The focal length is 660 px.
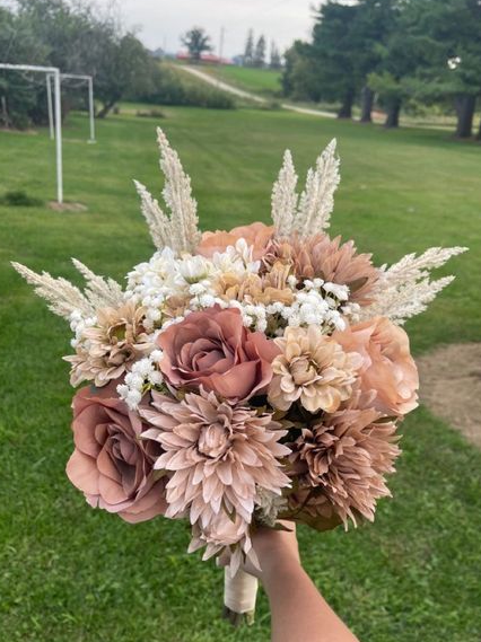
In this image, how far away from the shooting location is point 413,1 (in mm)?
30772

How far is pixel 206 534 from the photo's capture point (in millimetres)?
1155

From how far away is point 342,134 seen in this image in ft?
108

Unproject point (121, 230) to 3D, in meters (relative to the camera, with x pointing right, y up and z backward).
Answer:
(-1.81, 1.37, -9.93)

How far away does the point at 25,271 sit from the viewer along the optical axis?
1.38 meters

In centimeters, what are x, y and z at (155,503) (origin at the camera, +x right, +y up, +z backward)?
(-16, -33, -119)

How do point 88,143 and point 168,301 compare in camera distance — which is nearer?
point 168,301

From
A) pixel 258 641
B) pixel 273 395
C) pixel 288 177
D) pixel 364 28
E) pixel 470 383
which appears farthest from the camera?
pixel 364 28

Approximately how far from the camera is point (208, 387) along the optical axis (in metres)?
1.11

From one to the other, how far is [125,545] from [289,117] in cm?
4140

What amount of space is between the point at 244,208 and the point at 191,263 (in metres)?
11.3

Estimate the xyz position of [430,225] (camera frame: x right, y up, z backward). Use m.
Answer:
(3.49, 1.76, -12.02)

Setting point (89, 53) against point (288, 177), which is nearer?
point (288, 177)

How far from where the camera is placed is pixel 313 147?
25.3 meters

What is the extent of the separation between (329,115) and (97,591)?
51.3 m

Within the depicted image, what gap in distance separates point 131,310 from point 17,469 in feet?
9.83

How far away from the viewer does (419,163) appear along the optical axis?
22318 mm

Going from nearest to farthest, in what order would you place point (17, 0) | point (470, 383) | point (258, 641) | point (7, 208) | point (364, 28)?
point (258, 641) → point (470, 383) → point (7, 208) → point (17, 0) → point (364, 28)

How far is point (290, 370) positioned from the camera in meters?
1.13

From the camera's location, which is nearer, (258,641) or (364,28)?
(258,641)

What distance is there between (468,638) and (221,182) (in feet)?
44.0

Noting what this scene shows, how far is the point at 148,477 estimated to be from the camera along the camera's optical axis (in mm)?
1167

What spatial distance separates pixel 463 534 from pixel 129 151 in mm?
18038
